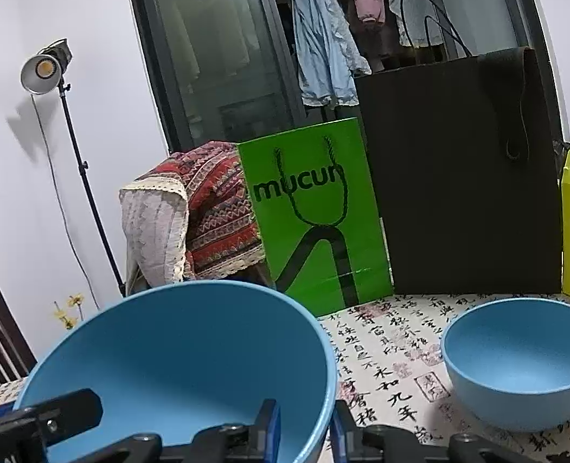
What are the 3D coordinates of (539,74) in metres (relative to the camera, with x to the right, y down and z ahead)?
(0.315, -0.220, 0.415)

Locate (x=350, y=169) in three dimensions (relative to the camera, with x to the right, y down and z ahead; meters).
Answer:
(0.092, -0.091, 0.574)

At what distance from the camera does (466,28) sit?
2107mm

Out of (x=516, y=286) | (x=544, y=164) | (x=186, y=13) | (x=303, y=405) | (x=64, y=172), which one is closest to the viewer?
(x=303, y=405)

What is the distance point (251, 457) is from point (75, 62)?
6.948 ft

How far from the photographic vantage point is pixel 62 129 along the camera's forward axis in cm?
166.4

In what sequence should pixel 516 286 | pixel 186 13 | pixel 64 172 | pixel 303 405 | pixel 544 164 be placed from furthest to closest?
pixel 186 13
pixel 64 172
pixel 516 286
pixel 544 164
pixel 303 405

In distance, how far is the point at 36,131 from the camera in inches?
65.76

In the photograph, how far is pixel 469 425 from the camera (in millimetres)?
301

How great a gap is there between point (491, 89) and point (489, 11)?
2342 millimetres

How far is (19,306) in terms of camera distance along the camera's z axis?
128.1 cm

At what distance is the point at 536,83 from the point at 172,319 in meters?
0.495

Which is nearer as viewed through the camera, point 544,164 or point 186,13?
point 544,164

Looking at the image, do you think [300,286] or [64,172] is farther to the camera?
[64,172]

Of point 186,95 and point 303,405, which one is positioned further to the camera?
point 186,95

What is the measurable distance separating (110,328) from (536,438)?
1.092 ft

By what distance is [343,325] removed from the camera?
0.561 m

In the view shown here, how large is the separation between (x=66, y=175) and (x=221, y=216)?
1.037m

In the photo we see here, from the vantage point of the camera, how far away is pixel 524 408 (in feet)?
0.759

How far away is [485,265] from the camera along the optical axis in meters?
0.528

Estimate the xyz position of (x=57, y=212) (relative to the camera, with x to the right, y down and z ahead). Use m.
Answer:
(-1.139, -0.144, 1.812)

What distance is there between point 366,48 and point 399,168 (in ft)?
8.289

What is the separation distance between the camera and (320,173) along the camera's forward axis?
1.873 feet
